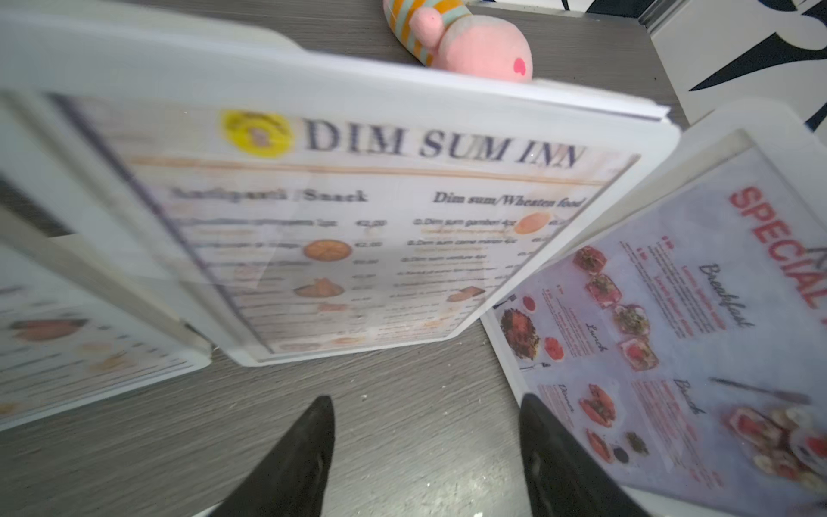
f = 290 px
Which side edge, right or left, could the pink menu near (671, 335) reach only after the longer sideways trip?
left

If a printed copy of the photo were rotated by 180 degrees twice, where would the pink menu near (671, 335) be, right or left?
right

